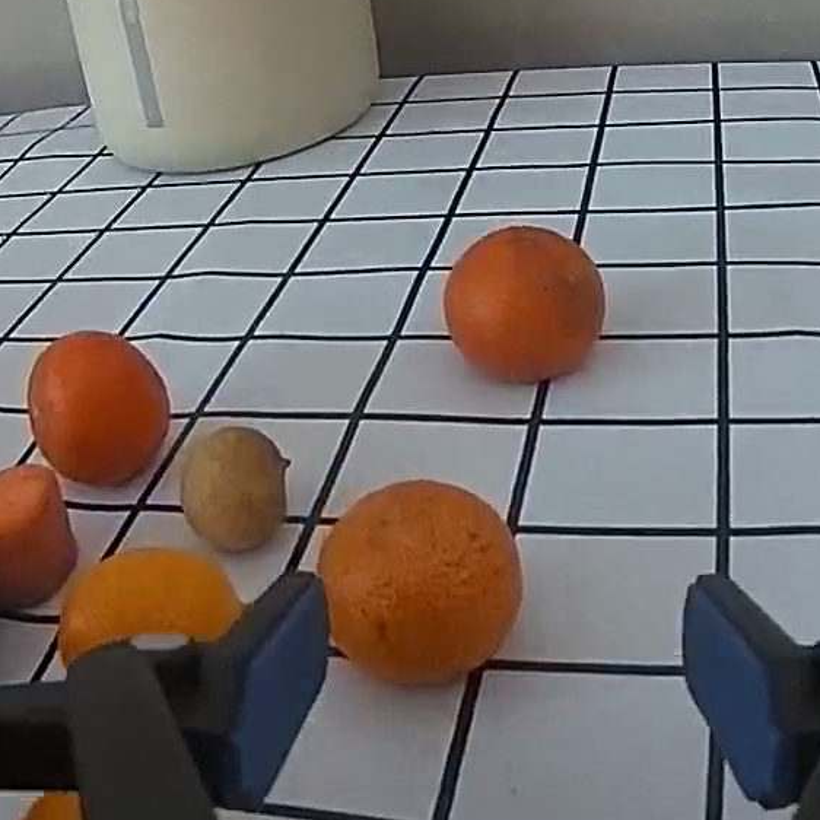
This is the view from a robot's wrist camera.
Which one is physically more compact, the round orange fruit at <99, 399> or the small tan fruit at <229, 492>?
Answer:
The small tan fruit
To put the small tan fruit at <229, 492> where the round orange fruit at <99, 399> is, should it go right or left in the photo?
Answer:
Left
